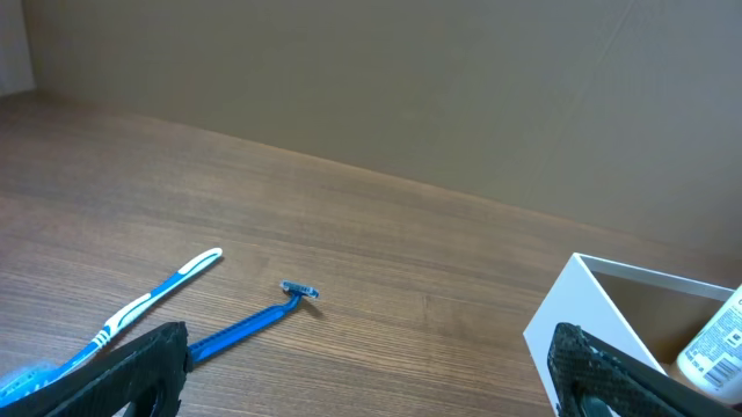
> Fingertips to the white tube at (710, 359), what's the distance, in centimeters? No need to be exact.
38 cm.
